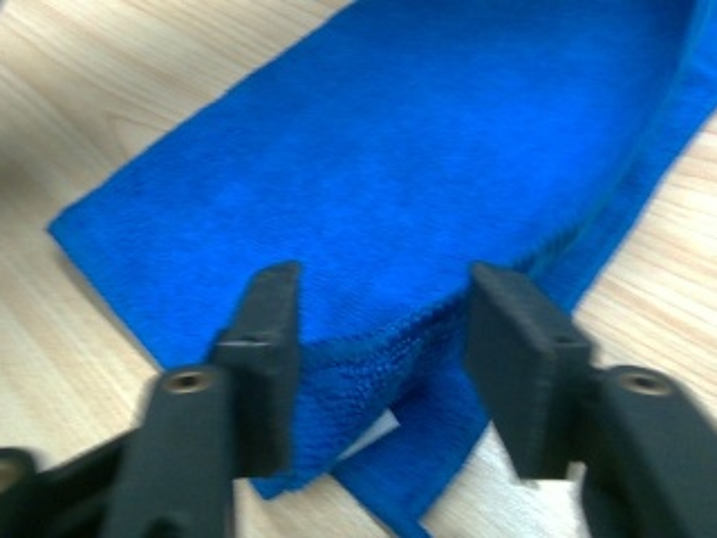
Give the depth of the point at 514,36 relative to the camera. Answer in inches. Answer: approximately 8.2 in
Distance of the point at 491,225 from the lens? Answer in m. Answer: approximately 0.161 m
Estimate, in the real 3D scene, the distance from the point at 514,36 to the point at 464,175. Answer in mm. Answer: approximately 81 mm
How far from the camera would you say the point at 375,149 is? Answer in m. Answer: approximately 0.180 m
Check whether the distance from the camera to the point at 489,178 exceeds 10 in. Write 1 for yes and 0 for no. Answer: 0
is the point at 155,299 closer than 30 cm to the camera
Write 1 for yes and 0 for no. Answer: 1
